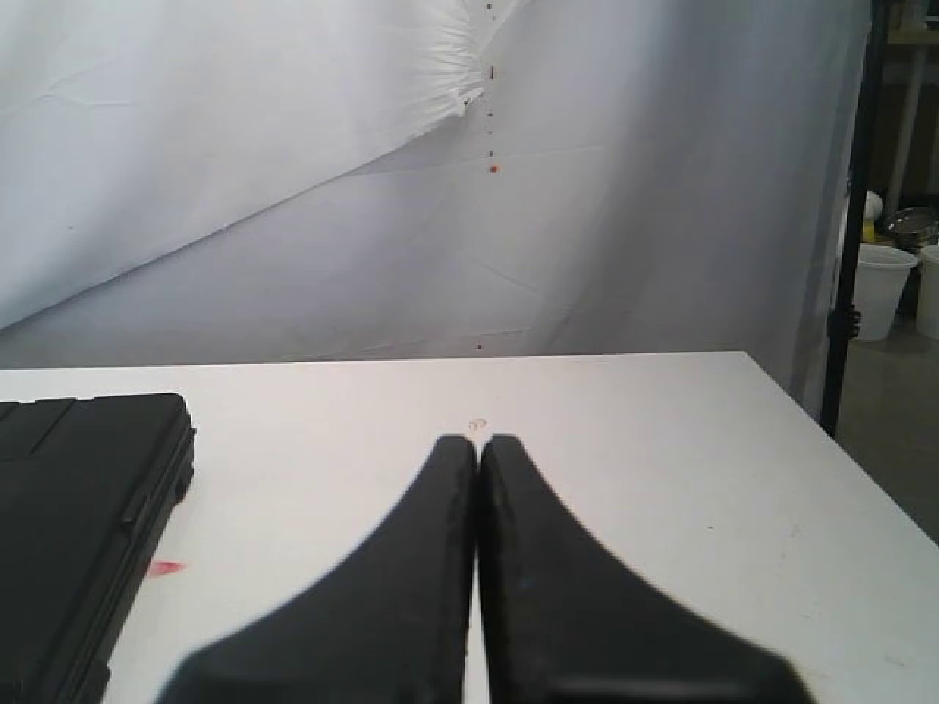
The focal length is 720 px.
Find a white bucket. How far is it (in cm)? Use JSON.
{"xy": [885, 267], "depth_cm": 263.9}
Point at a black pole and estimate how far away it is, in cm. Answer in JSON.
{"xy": [842, 321], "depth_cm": 102.0}
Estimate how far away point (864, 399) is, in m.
2.305
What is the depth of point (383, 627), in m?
0.062
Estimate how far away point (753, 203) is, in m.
1.023
